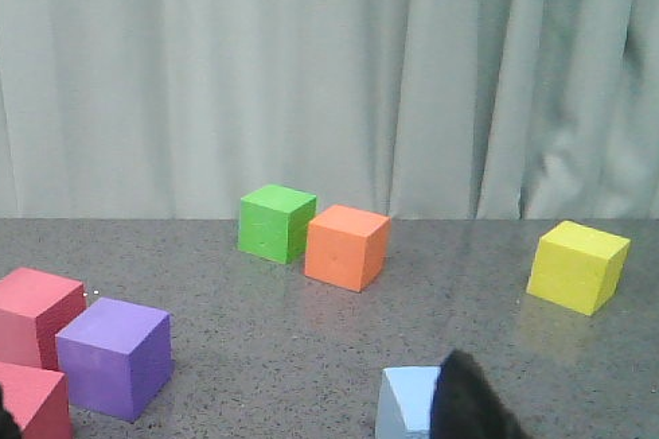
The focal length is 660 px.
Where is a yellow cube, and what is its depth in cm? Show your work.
Position in the image: (580, 260)
Endpoints: (537, 253), (617, 280)
Size in pixels = √((617 - 537)² + (280 - 253)²) = 84 px
True size ≈ 7.6 cm
Depth = focal length · true size / size in pixels = 660 · 7.6 / 84 = 59.7 cm
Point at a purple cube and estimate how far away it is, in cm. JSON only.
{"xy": [116, 364], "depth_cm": 45.4}
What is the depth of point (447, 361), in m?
0.105
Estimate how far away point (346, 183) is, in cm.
78.6
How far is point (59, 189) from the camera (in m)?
0.780
